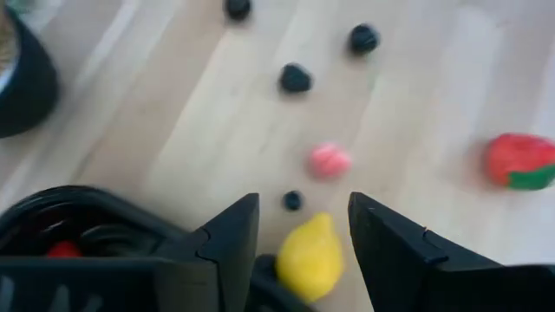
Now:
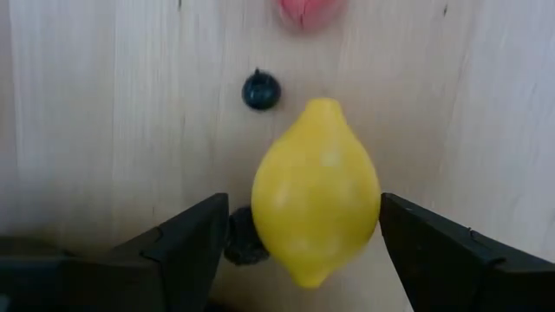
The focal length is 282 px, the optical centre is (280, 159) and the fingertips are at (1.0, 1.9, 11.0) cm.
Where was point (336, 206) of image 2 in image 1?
[321, 272]
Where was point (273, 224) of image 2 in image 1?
[288, 271]
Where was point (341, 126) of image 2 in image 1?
[329, 231]
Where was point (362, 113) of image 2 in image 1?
[342, 227]
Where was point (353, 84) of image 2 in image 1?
[339, 210]
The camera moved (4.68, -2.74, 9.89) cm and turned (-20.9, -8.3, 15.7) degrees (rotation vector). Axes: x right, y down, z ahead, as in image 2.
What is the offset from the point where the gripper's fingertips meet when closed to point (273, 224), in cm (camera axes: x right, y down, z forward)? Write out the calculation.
Match in image 1: (288, 271)
Lens distortion: small
With the camera's turn undone = (288, 271) rotated by (20.9, 8.3, -15.7) degrees = (342, 153)
Parallax in y = 153 - 224 = -71 px
Pixels from centre = 153 - 159 = -6 px
Depth = (focal length * move down - pixels from centre * move ahead) / parallax = (282 * (-2.74) - (-6) * 9.89) / (-71) = (-772.68 - (-59.34)) / (-71) = -713.34 / (-71) = 10.0 cm
Right of the camera = (x - centre x) * depth / focal length = (273 - 280) * 10.0 / 282 = -0.2 cm
Down from the camera = (y - centre y) * depth / focal length = (224 - 159) * 10.0 / 282 = 2.3 cm
From the fingertips = (right, down, depth) - fingertips = (-0.2, 2.3, 10.0) - (1.0, 1.9, 11.0) = (-1.2, 0.4, -1.0) cm
Would the fingertips close on that exact spot? yes
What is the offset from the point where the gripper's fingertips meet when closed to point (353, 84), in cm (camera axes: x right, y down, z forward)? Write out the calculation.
Match in image 1: (339, 210)
Lens distortion: small
With the camera's turn undone = (339, 210) rotated by (20.9, 8.3, -15.7) degrees = (382, 82)
Parallax in x = 382 - 353 = 29 px
Pixels from centre = 382 - 280 = 102 px
Depth = (focal length * move right - pixels from centre * move ahead) / parallax = (282 * 4.68 - 102 * 9.89) / 29 = (1319.76 - 1008.78) / 29 = 310.98 / 29 = 10.7 cm
Right of the camera = (x - centre x) * depth / focal length = (353 - 280) * 10.7 / 282 = 2.8 cm
Down from the camera = (y - centre y) * depth / focal length = (84 - 159) * 10.7 / 282 = -2.8 cm
From the fingertips = (right, down, depth) - fingertips = (2.8, -2.8, 10.7) - (1.0, 1.9, 11.0) = (1.8, -4.7, -0.3) cm
Would the fingertips close on that exact spot? no
